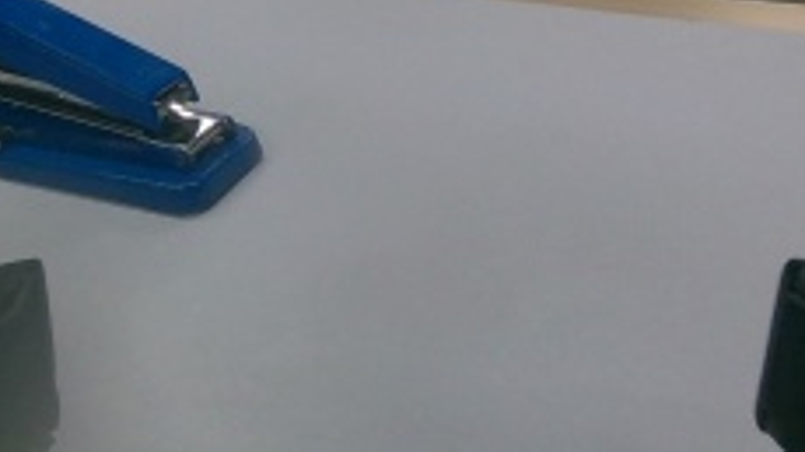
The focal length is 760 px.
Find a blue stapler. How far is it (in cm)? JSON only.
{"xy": [71, 113], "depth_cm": 27.2}
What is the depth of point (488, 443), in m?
0.172
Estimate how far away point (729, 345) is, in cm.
19.2
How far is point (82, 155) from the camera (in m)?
0.271
